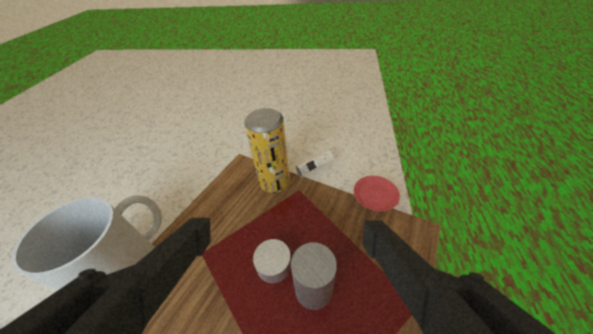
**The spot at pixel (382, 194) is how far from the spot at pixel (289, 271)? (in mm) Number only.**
196

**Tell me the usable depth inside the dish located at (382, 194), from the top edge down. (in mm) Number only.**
9

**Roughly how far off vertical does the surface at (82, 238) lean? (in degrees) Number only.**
0

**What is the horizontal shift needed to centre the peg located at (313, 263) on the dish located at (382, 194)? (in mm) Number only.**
180

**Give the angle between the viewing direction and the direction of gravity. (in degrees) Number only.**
44

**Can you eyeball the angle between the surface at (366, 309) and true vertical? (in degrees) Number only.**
90

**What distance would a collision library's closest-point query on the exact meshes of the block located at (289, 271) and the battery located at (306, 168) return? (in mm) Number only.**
50

